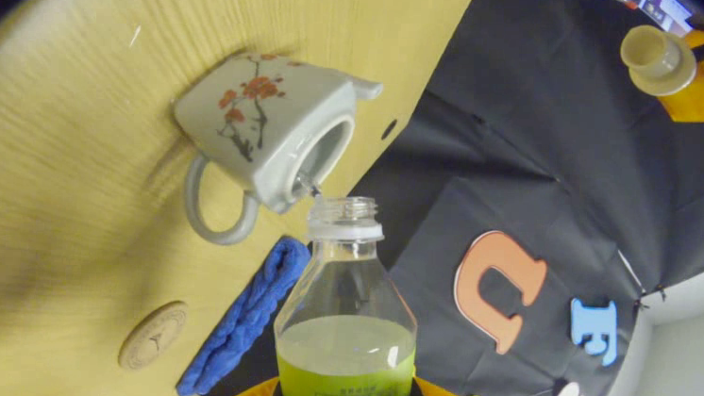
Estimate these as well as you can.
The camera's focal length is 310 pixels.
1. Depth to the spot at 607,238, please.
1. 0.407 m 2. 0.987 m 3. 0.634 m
2
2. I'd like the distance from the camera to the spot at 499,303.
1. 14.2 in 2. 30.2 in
2
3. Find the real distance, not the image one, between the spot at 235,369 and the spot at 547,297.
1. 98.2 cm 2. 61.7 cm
1
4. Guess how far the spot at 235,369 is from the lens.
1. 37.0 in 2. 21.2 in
2
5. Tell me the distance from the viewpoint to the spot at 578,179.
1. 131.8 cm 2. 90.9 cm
2
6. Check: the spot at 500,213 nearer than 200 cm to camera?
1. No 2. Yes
2
